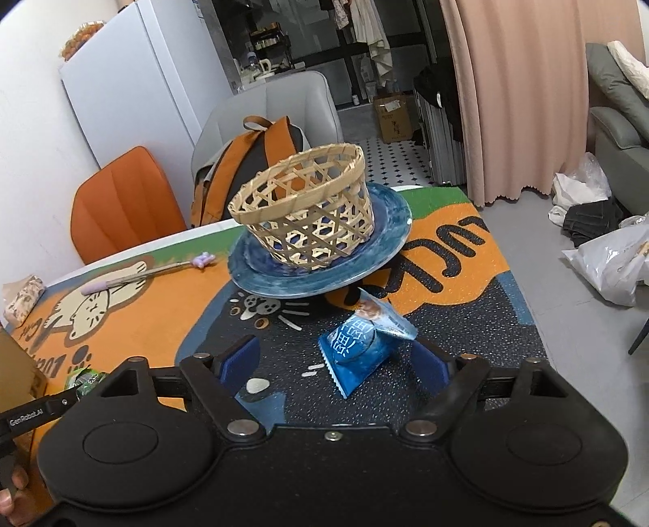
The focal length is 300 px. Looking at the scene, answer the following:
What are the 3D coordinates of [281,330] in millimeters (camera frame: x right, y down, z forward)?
(-38, 47, 223)

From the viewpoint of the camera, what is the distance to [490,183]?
137.4cm

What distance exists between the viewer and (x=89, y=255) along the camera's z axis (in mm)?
876

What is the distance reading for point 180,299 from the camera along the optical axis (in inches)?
11.54

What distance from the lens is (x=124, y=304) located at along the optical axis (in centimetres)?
32.5

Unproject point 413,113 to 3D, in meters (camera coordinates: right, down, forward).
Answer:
(0.736, -1.412, 2.459)

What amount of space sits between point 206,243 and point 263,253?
0.157 metres

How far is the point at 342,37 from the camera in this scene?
2317mm

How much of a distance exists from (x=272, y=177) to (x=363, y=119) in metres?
2.883

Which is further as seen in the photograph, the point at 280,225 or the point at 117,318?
the point at 117,318

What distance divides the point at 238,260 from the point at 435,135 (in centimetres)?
151.2

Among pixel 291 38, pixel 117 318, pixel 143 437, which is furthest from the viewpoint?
pixel 291 38

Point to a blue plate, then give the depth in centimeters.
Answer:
[325, 273], 21.1 centimeters

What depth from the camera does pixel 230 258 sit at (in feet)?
0.863

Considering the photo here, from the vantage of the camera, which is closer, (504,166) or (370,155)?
(504,166)

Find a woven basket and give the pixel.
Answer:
(304, 211)

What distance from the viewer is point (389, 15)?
6.911 feet

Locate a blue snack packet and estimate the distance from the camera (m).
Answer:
[361,345], 0.161 m

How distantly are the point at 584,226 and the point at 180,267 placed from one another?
5.026 ft

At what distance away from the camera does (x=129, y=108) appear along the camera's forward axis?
0.810m
